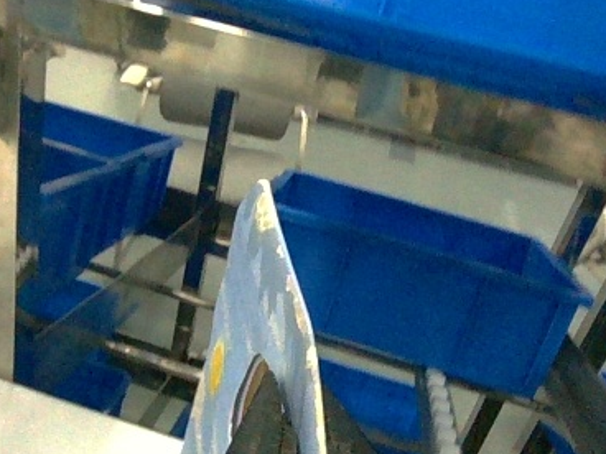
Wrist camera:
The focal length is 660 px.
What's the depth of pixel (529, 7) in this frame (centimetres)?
Depth: 38.3 cm.
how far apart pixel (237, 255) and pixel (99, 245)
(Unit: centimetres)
Best guess: 85.6 cm.
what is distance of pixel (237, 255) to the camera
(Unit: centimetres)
The depth is 15.2 cm.
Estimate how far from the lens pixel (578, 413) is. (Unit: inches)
About 36.8 in from the camera.
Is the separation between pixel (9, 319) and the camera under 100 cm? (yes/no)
yes
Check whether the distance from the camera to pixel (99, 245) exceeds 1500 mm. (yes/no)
no
